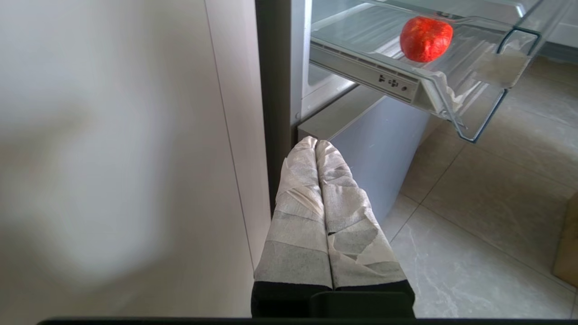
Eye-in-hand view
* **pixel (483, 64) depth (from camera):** 30.6 cm.
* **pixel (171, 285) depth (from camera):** 46.6 cm.
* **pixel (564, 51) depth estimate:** 222.5 cm.
